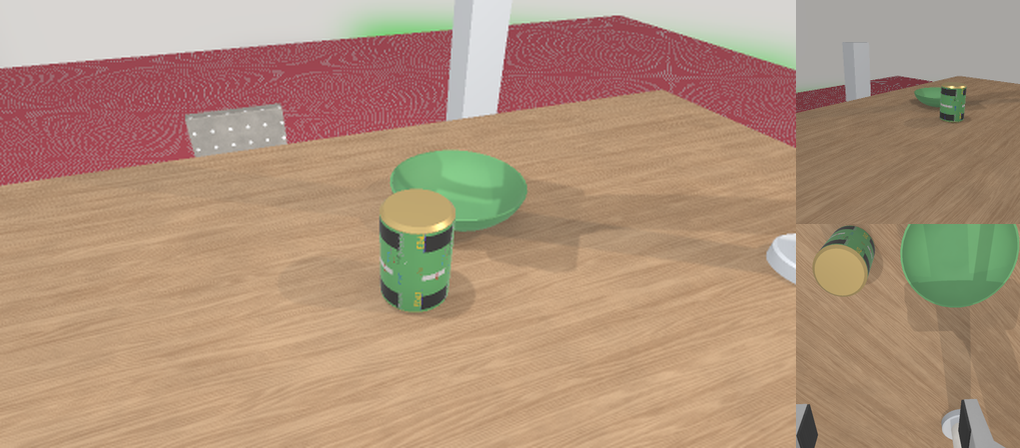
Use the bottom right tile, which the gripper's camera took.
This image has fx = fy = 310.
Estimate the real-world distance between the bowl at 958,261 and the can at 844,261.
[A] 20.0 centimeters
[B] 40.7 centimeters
[A]
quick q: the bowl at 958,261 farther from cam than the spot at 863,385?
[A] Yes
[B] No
[B]
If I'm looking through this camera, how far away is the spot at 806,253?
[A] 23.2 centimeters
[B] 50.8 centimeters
[B]
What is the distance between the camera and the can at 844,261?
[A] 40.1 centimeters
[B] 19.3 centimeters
[A]
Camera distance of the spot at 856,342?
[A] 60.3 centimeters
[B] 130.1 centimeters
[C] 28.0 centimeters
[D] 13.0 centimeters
[A]
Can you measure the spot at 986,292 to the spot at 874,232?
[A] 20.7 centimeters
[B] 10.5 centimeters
[A]
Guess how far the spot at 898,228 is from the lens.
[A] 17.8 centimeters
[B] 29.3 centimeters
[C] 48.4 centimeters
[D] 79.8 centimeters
[C]
